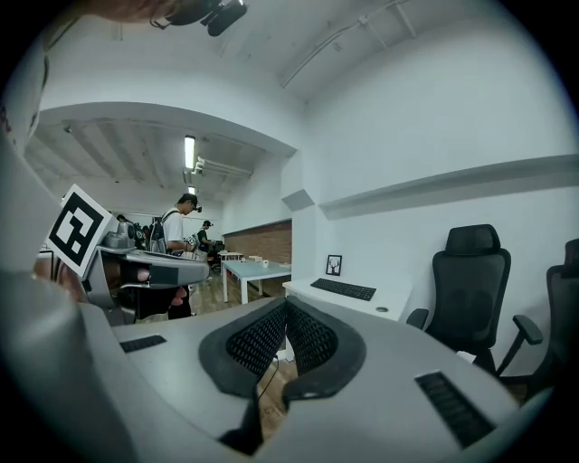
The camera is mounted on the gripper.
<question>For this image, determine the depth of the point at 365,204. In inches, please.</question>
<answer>about 44.2 inches</answer>
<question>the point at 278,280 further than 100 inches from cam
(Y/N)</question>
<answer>N</answer>
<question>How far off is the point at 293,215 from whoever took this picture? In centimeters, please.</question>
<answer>about 164.5 centimeters</answer>
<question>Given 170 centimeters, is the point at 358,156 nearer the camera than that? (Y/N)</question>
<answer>Y</answer>
